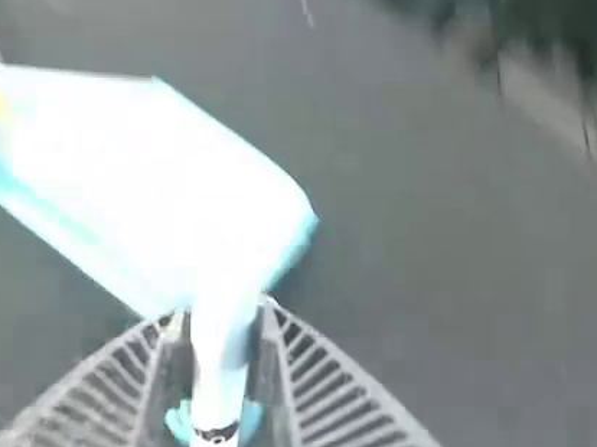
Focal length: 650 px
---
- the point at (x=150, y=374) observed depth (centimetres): 11.0
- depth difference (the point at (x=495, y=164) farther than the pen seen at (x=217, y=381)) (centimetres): 33.9
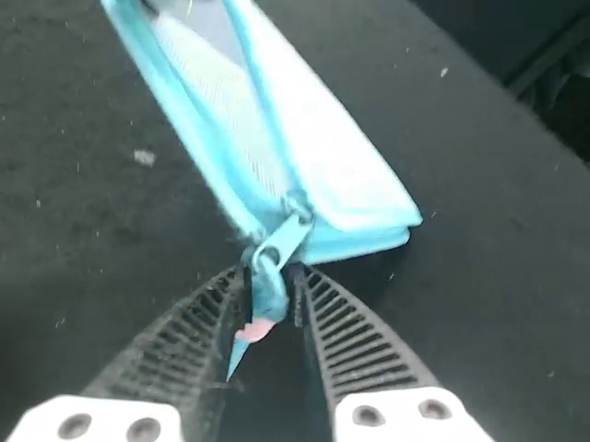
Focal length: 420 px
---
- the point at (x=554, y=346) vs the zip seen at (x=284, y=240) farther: point at (x=554, y=346)
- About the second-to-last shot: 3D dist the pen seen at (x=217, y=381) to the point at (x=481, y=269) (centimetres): 31.9
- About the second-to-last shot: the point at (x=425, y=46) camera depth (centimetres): 52.7
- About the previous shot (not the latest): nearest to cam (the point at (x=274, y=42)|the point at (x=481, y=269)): point at (x=481, y=269)
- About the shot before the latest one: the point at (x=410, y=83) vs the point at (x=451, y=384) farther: point at (x=410, y=83)
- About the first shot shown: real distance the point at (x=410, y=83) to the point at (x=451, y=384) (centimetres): 23.2
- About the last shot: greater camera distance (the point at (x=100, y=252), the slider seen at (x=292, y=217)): point at (x=100, y=252)
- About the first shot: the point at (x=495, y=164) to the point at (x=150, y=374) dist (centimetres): 40.5
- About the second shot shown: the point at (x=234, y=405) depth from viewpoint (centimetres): 21.3
